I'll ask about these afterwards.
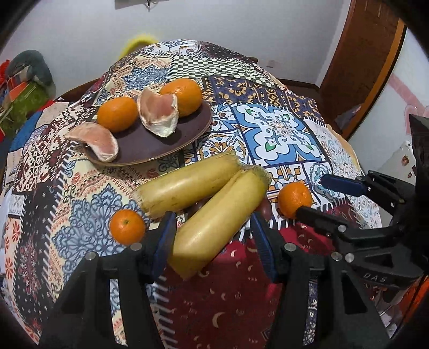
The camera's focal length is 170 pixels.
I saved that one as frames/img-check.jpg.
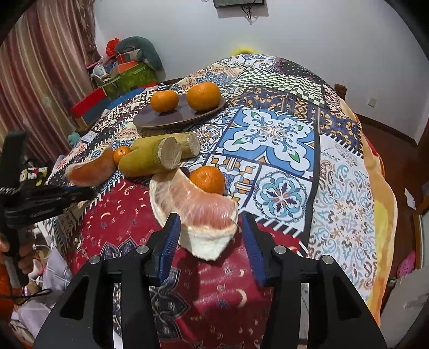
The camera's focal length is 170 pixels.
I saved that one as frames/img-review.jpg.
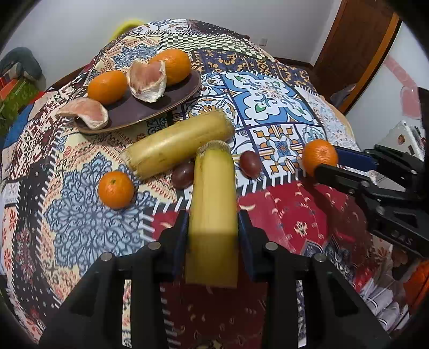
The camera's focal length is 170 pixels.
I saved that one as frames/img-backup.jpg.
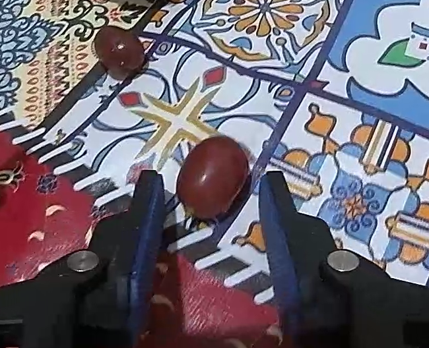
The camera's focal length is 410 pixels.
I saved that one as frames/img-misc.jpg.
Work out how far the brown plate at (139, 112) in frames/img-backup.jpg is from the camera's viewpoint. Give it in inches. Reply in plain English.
About 7.1 in.
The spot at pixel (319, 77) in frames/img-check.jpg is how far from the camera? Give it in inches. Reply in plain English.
Looks like 63.8 in.
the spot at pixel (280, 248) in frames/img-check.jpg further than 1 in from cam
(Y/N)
Y.
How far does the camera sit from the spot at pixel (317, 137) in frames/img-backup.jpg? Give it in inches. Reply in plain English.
It's 7.5 in away.
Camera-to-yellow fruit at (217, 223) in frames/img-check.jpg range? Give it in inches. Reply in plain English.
That's 4.5 in.
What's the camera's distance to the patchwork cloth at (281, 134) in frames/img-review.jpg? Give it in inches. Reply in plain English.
8.5 in, roughly.
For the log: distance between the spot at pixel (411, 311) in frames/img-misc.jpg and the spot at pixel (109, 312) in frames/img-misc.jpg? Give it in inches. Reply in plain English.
Straight line: 2.3 in.
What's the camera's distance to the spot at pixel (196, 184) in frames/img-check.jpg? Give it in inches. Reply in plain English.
I'd estimate 5.7 in.
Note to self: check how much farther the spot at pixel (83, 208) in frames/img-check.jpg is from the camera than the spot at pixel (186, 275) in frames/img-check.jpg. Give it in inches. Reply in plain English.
It's 1.3 in deeper.
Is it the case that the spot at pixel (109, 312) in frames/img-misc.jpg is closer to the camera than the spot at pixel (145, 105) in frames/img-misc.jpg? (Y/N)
Y.
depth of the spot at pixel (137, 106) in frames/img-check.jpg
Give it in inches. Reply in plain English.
About 8.6 in.
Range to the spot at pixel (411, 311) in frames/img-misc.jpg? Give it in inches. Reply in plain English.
Approximately 2.7 in.
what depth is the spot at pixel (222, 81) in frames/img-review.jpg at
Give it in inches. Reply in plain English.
Close to 17.3 in.
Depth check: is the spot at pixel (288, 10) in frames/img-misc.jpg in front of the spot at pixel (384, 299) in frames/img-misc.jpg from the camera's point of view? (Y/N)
N.
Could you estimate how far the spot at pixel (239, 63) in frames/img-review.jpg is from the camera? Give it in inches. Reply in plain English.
Somewhere near 19.1 in.
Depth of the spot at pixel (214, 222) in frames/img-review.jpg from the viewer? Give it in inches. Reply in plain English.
The depth is 4.7 in.
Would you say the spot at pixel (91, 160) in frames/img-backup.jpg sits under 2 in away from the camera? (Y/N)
N.
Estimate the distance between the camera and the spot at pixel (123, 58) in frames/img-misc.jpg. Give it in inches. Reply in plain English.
Depth: 6.1 in.
